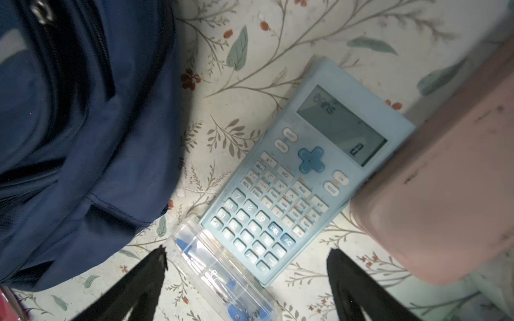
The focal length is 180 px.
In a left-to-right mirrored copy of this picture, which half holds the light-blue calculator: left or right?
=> left
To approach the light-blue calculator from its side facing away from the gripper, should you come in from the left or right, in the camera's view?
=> right
